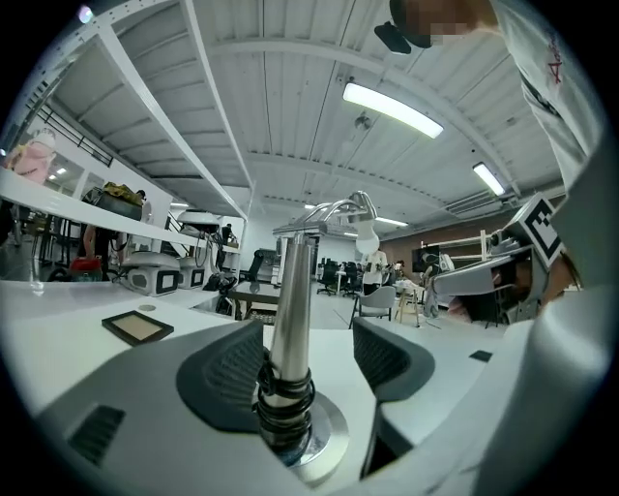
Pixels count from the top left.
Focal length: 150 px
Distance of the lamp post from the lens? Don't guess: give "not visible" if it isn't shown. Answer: The lamp post sits about 10 centimetres away.
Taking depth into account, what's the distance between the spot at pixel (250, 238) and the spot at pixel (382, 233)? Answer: Somewhere around 449 centimetres.
